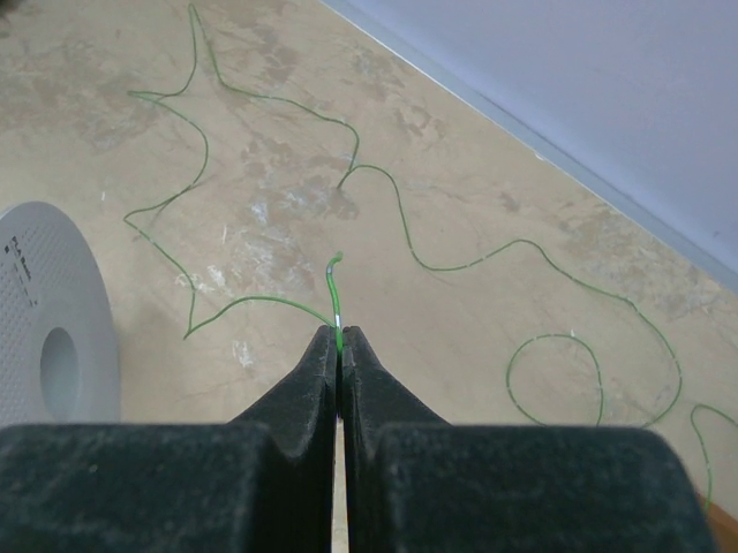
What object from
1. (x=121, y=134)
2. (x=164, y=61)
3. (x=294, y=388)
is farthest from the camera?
(x=164, y=61)

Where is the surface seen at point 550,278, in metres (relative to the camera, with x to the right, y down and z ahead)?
(0.166, 0.002, 0.468)

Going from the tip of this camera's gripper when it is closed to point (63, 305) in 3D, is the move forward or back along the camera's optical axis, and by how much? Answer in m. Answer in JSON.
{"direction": "forward", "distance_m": 0.129}

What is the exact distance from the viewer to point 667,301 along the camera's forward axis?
0.476 metres

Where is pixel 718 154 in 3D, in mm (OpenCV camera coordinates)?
(307, -107, 452)

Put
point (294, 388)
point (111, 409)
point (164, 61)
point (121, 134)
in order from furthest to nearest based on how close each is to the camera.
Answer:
1. point (164, 61)
2. point (121, 134)
3. point (111, 409)
4. point (294, 388)

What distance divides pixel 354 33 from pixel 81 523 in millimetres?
592

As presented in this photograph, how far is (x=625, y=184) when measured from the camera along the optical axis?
20.72 inches

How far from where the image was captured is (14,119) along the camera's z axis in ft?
1.475

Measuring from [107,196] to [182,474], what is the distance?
467mm

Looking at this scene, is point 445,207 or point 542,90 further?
point 542,90

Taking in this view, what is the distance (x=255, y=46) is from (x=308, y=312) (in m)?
0.299

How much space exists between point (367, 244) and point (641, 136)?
11.08 inches

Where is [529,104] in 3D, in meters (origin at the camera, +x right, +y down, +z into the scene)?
(0.168, -0.181, 0.537)

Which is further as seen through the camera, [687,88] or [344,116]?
[344,116]

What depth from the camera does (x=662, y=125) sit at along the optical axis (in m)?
0.466

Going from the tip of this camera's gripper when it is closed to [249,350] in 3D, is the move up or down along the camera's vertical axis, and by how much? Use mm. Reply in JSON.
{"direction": "down", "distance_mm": 43}

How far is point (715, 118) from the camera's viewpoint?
0.434 metres

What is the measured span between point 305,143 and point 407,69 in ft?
0.491

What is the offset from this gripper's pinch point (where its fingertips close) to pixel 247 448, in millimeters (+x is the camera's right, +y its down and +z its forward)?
(1, -6, -116)

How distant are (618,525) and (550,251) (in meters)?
0.476

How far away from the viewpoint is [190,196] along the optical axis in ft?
1.464

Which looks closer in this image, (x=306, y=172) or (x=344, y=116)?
(x=306, y=172)

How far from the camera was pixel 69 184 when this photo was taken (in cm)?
43.2

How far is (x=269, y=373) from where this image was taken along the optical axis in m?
0.396

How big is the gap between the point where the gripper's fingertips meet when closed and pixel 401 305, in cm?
28.9

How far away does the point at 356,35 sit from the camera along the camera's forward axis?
1.804 feet
